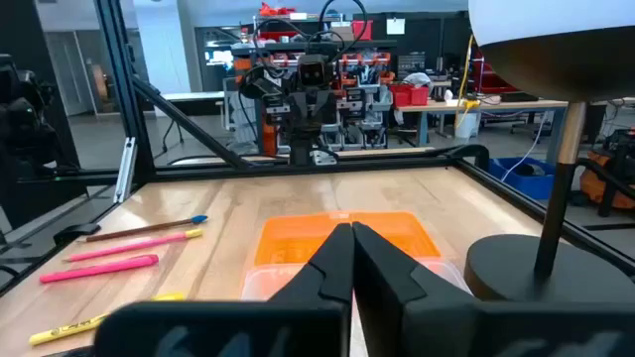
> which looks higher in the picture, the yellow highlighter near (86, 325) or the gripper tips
The gripper tips
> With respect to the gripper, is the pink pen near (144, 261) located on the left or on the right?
Left
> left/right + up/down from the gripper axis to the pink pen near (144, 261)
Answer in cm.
Left: 24.2 cm / down: 19.2 cm
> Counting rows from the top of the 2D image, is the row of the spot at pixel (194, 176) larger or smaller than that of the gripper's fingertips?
Smaller
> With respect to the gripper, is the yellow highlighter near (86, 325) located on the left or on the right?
Left
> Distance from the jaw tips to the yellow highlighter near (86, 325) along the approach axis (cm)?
15.0 cm
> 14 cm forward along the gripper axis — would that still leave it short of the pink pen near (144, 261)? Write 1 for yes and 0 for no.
1
